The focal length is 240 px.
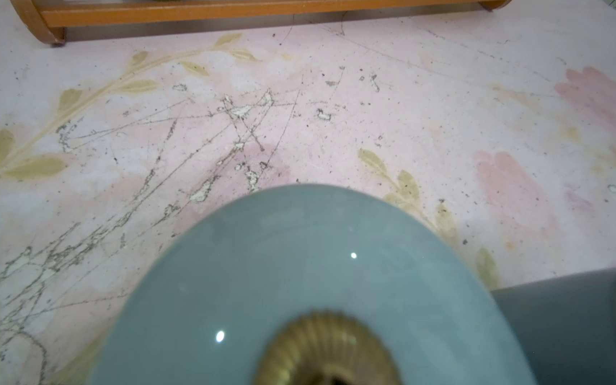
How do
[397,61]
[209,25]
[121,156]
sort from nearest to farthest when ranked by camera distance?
1. [121,156]
2. [209,25]
3. [397,61]

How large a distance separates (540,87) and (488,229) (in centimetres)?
19.9

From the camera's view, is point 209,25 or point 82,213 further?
point 209,25

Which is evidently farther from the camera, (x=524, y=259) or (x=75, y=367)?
(x=524, y=259)

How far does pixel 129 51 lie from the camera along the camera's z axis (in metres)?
0.19

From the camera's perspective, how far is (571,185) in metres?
0.21

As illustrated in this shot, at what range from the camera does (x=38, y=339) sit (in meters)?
0.10

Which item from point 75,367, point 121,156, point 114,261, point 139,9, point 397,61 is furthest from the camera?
point 397,61

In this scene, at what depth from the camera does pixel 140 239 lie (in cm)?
12.7

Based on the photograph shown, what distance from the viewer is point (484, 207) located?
181 millimetres

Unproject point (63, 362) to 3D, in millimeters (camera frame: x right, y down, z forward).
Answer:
(-105, 68, 99)

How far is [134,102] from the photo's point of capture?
166 millimetres

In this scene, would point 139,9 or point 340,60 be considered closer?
point 139,9

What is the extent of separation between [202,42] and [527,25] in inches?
16.09

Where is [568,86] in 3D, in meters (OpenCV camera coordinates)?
(0.283, -0.108, 0.279)

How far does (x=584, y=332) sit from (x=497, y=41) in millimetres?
333

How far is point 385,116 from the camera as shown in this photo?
0.21 metres

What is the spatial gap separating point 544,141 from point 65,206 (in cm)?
36.2

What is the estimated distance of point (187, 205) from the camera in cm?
14.1

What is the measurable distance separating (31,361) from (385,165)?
211mm

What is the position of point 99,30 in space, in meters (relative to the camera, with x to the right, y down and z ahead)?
(-0.171, -0.124, 0.190)

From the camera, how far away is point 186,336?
7.8cm

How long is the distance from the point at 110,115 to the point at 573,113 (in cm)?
41.1
